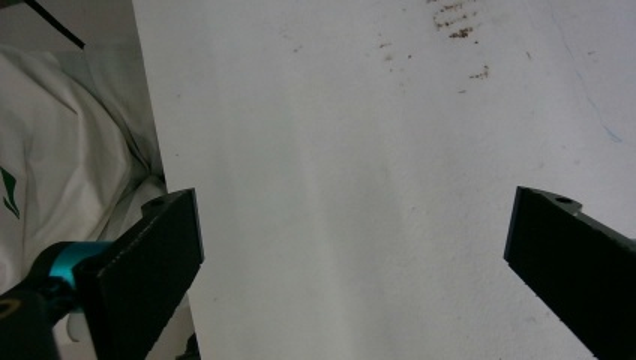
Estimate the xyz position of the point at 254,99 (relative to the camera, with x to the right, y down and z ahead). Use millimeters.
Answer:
(-48, -60, 246)

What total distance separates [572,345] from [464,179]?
11.8 centimetres

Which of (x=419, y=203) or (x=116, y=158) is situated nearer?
(x=419, y=203)

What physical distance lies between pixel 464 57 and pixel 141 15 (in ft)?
0.847

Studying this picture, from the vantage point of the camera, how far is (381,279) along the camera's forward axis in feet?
0.710

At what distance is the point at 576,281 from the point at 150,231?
9.7 centimetres

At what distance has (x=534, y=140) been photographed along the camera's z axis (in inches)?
8.49

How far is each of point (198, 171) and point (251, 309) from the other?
0.107 metres

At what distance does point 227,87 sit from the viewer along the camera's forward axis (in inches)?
9.84

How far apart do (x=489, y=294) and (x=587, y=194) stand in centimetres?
9.0

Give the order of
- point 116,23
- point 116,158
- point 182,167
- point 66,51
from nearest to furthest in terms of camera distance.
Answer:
point 182,167 → point 116,158 → point 66,51 → point 116,23

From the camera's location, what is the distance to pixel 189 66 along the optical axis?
257mm

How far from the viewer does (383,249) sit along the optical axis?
0.219m

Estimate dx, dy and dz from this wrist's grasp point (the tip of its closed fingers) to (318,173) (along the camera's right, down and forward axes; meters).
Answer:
(-0.008, -0.011, 0.119)

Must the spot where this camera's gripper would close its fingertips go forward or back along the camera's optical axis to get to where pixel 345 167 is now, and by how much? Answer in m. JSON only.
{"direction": "forward", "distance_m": 0.117}

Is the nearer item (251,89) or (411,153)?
(411,153)

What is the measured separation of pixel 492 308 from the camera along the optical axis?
205 mm

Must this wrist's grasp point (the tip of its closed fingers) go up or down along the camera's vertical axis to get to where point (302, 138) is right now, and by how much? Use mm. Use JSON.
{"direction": "up", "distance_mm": 36}

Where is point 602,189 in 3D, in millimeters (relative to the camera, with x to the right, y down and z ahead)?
(182, 7, 206)

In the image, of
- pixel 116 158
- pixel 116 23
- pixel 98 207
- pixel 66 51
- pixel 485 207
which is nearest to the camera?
pixel 485 207

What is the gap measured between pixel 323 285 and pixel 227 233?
78mm

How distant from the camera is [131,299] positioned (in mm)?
65

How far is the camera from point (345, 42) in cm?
24.2

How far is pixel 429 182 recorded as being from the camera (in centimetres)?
22.1

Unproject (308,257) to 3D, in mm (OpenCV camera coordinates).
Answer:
(-6, 53, 224)

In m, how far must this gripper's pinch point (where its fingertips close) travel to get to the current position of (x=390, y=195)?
0.118

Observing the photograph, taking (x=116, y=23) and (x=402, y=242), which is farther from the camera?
(x=116, y=23)
